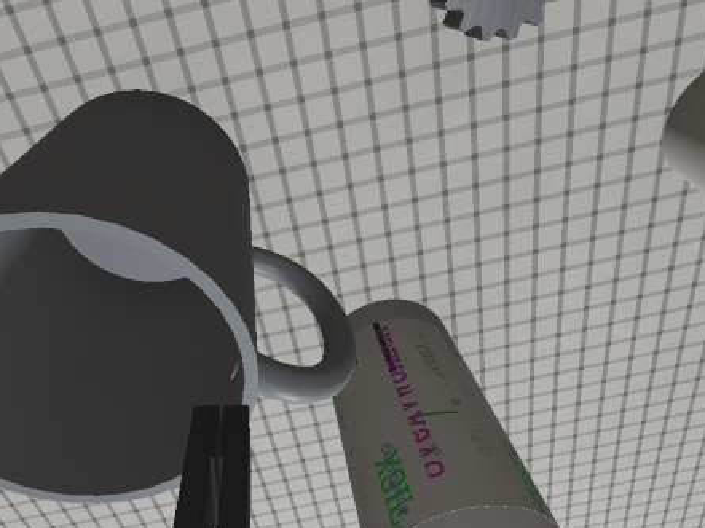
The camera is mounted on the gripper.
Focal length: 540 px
right of the claw: the mug at pixel [90, 316]? True or false? false
Looking at the image, is the bottle situated on the gripper's left or right? right
My hand camera: how far up or down to the point at [294, 2] from my aim, in millimetres? 90 up
What's the left-right separation from the fingertips to the point at [294, 2], in millimetres? 21 right
State the lateral offset of the point at [549, 125] with respect to the gripper tips. Measure in millimetres. 118 right
How far in front of the end effector tip, along its axis, is the point at [549, 125], in millimetres? Number only. 113
In the wrist-mounted camera's frame, is an up or a down shift needed to point at the bottle? down
